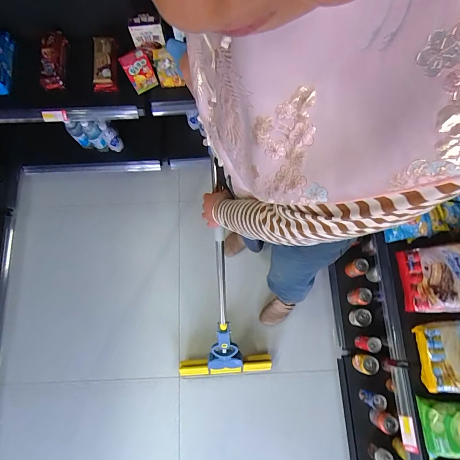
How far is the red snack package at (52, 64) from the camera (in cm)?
120.2
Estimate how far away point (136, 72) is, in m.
1.149
